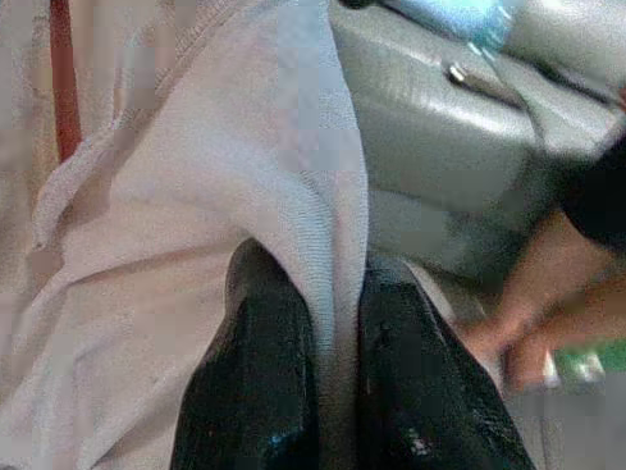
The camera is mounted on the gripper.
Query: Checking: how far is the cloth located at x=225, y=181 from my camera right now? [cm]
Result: 9.1 cm.
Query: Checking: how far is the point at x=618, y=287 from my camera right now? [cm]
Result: 95.7 cm.
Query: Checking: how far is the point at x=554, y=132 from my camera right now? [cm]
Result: 96.0 cm.
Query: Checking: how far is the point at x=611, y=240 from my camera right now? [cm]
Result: 88.4 cm.
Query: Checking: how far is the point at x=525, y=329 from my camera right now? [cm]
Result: 111.1 cm.
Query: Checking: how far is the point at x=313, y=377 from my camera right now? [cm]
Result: 6.4 cm.
